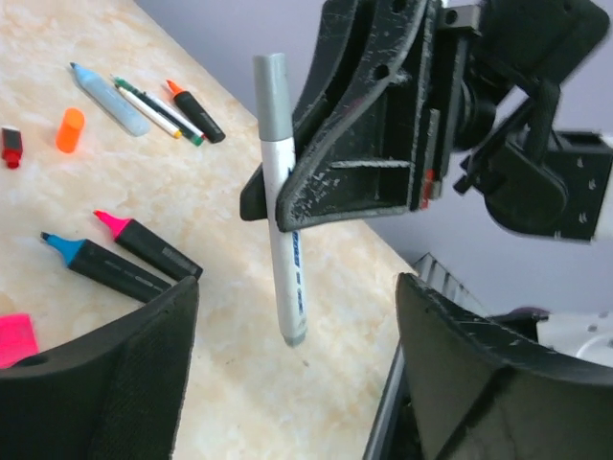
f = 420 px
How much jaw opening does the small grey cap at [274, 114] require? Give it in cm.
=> Around 1.3 cm
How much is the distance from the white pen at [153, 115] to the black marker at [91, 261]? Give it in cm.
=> Around 22.0 cm
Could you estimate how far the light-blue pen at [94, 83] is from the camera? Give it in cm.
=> Around 42.2 cm
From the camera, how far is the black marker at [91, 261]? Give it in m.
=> Around 0.298 m
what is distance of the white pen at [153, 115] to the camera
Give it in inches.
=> Around 18.1 in
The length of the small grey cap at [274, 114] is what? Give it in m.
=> Around 0.029 m
